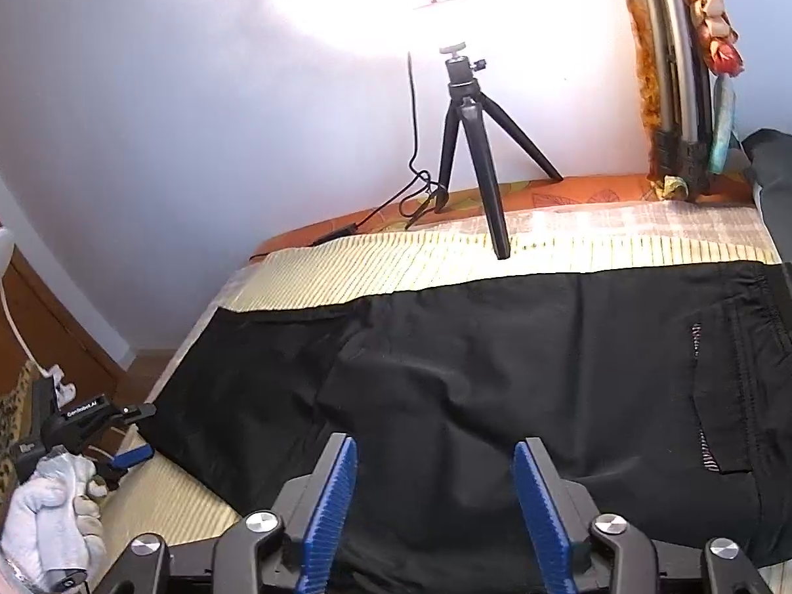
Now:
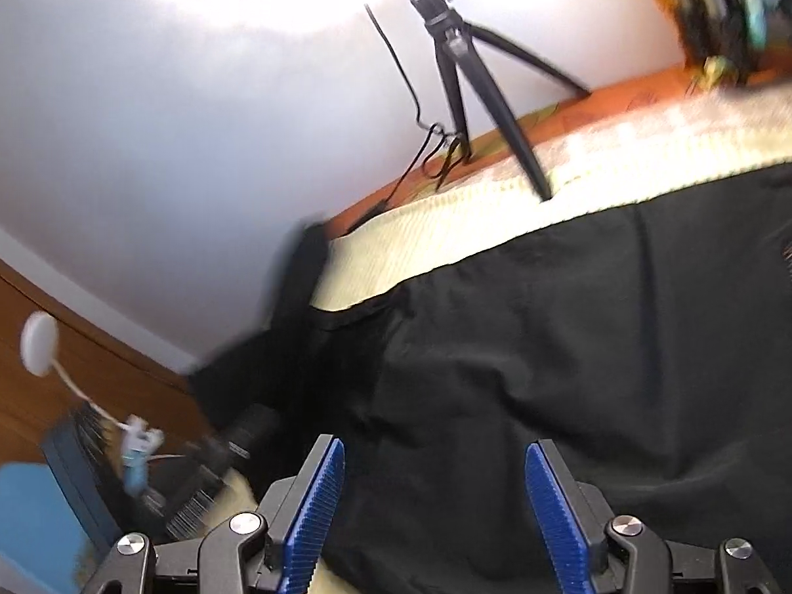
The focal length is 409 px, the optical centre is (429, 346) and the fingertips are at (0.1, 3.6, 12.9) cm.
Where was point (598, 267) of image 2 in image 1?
[539, 314]
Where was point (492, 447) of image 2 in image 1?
[427, 440]
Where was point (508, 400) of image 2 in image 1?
[448, 403]
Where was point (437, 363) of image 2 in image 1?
[387, 367]
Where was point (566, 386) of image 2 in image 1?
[499, 398]
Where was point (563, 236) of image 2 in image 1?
[514, 287]
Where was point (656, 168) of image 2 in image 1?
[601, 251]
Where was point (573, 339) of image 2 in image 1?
[509, 365]
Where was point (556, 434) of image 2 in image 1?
[482, 435]
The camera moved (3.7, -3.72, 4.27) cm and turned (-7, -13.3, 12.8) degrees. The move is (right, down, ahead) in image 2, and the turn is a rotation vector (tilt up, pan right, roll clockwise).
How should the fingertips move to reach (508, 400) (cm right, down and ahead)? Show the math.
In image 1: (448, 403)
Lens distortion: small
With the camera's turn undone = (448, 403) rotated by (7, 13.3, -12.8) degrees = (552, 338)
Disparity in y = 338 - 400 = -62 px
Pixels from centre = 338 - 346 = -8 px
Depth = (focal length · move down - pixels from centre · move ahead) / disparity = (409 · (-3.72) - (-8) · 4.27) / (-62) = (-1521.48 - (-34.16)) / (-62) = -1487.32 / (-62) = 24.0 cm
Right of the camera ≈ 4.8 cm
Down from the camera ≈ 3.2 cm
From the fingertips = (right, down, depth) - fingertips = (4.8, 3.2, 24.0) - (0.1, 3.6, 12.9) = (4.7, -0.4, 11.1) cm
Between the fingers? no
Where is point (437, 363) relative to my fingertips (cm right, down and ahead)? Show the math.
In image 1: (387, 367)
Lens distortion: small
With the camera's turn undone = (387, 367) rotated by (7, 13.3, -12.8) degrees = (482, 315)
Disparity in y = 315 - 363 = -48 px
Pixels from centre = 315 - 346 = -31 px
Depth = (focal length · move down - pixels from centre · move ahead) / disparity = (409 · (-3.72) - (-31) · 4.27) / (-48) = (-1521.48 - (-132.37)) / (-48) = -1389.11 / (-48) = 28.9 cm
Right of the camera = (x - centre x) · depth / focal length = (437 - 429) · 28.9 / 409 = 0.6 cm
Down from the camera = (y - centre y) · depth / focal length = (363 - 346) · 28.9 / 409 = 1.2 cm
From the fingertips = (right, down, depth) - fingertips = (0.6, 1.2, 28.9) - (0.1, 3.6, 12.9) = (0.5, -2.4, 16.0) cm
Between the fingers? no
